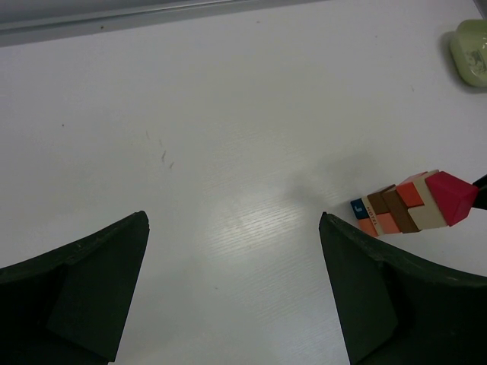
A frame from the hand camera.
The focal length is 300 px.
Q: The red block @ x=453, y=194: how far in front of the fingers, along the direction the hand points?
(A) 18.7 cm
(B) 10.6 cm
A: B
Q: Please say distance from gripper finger tip until the orange block @ x=386, y=220.
(A) 21.8 cm
(B) 14.3 cm
(C) 33.3 cm
A: C
Q: Would the gripper have to move left or right to meet the red block @ x=453, y=194?
(A) right
(B) left
A: A
